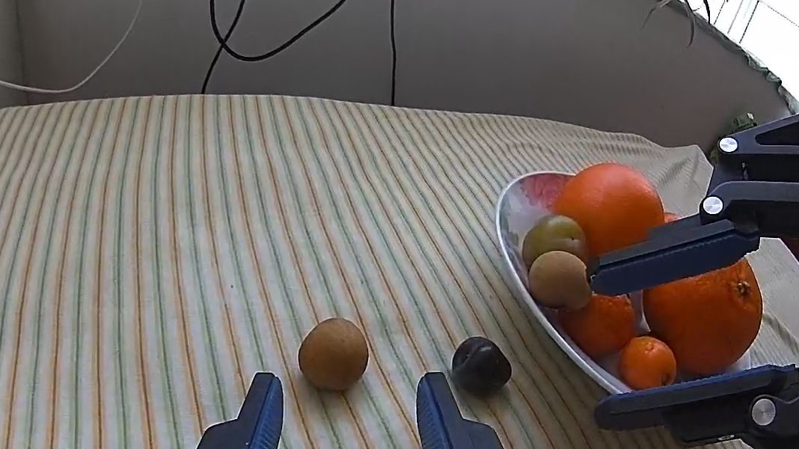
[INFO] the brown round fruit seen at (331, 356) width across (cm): 2.7
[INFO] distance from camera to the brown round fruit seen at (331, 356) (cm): 16.2
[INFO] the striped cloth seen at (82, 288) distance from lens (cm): 17.5
